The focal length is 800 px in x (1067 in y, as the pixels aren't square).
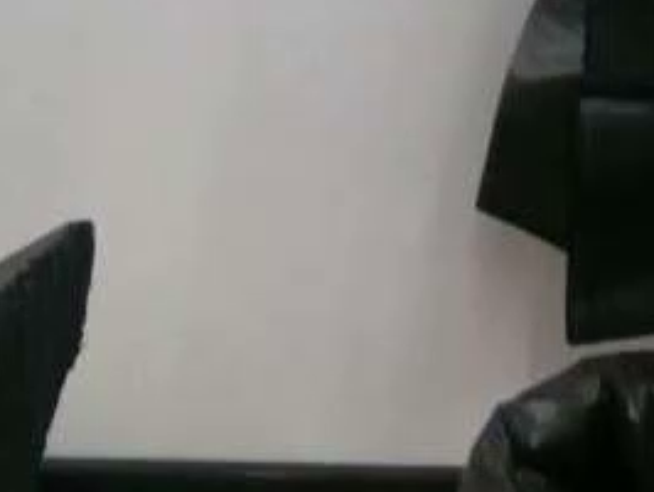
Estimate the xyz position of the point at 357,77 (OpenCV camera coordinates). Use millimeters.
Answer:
(19, -78, 489)

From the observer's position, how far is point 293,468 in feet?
2.111

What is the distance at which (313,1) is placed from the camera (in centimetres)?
46.6

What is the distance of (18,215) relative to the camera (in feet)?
1.732

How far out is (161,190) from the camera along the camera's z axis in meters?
0.522

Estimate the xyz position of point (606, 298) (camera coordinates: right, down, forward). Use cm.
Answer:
(16.3, 2.3, 46.1)

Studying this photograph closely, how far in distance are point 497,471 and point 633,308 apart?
19.3 centimetres

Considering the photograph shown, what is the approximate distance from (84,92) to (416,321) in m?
0.257

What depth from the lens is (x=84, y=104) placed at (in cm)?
49.3

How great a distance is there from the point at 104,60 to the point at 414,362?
27.5cm

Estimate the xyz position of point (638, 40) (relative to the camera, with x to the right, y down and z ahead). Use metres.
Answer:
(0.168, -0.083, 0.427)

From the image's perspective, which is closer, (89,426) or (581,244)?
(581,244)

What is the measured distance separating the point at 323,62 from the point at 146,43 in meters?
0.106

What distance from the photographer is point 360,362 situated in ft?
1.962

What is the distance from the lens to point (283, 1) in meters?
0.466

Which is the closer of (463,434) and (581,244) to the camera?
(581,244)

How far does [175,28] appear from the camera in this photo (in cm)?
47.3

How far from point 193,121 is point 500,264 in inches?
8.87

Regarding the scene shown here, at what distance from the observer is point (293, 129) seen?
50.3 cm

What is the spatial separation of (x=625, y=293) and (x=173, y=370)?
1.055ft
